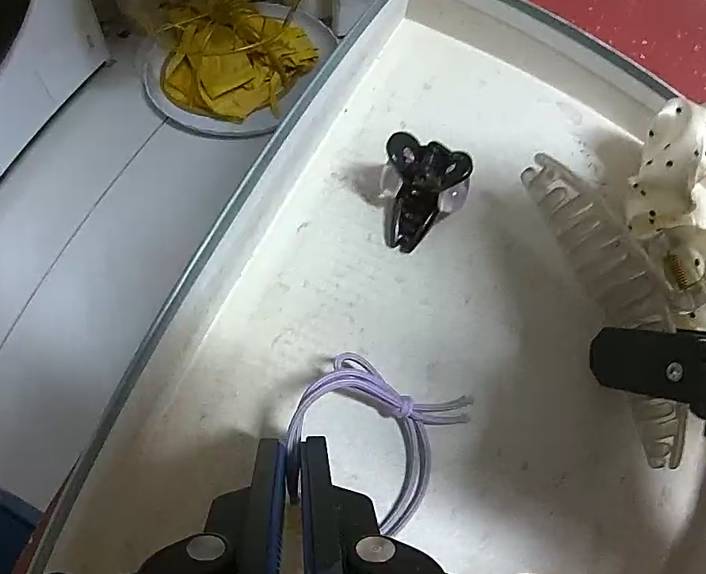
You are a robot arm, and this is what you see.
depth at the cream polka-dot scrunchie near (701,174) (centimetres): 14.1
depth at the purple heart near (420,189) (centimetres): 15.3
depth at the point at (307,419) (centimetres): 13.9
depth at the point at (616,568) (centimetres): 13.2
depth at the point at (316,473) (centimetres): 10.1
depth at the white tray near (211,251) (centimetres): 12.9
